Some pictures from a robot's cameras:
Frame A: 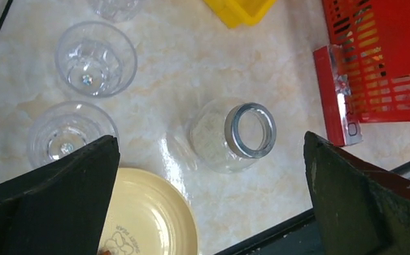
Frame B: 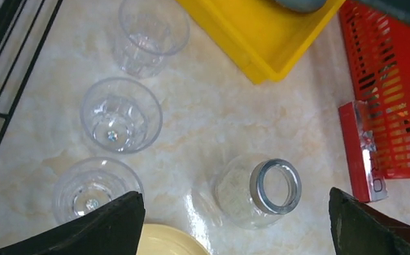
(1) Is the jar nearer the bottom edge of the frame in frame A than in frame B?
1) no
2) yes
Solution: 1)
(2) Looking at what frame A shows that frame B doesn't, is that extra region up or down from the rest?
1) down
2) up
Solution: 1)
